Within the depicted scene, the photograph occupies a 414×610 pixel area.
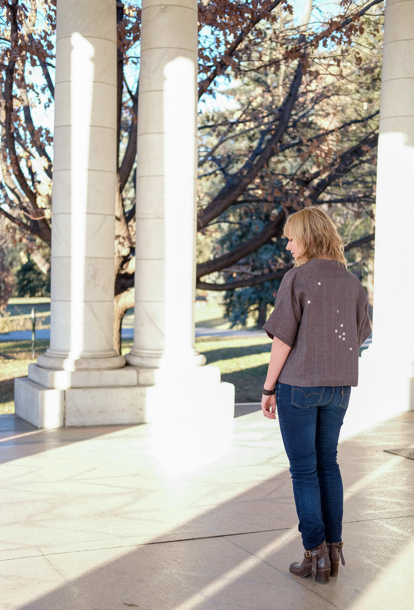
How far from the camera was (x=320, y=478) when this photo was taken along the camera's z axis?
3902 mm

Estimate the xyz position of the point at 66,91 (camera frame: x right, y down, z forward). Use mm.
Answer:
(-1646, -2506, 8031)

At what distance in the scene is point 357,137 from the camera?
680 inches

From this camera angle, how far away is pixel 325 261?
376cm

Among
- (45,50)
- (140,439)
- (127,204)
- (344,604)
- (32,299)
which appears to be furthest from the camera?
(32,299)

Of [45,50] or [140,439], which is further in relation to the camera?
[45,50]

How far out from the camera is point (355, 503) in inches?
212

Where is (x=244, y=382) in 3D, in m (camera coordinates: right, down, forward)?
(0.97, 1.99, 17.64)

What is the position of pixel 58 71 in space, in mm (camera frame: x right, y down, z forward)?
(-1766, -2770, 8109)

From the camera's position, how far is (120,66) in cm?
1134

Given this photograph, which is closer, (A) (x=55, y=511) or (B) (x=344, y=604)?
(B) (x=344, y=604)

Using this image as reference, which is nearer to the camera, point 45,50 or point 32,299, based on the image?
point 45,50

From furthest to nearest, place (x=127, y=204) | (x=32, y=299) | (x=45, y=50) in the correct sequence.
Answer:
(x=32, y=299)
(x=127, y=204)
(x=45, y=50)

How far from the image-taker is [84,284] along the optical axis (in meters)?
8.16

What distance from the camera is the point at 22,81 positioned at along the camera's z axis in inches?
445

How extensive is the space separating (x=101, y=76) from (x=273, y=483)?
202 inches

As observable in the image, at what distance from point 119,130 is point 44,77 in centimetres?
158

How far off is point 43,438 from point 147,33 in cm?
493

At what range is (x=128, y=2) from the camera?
12180 millimetres

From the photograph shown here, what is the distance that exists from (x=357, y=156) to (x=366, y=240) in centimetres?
189

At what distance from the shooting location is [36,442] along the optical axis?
7105 millimetres

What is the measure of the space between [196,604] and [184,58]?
6524mm

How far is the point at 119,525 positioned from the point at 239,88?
23519 mm
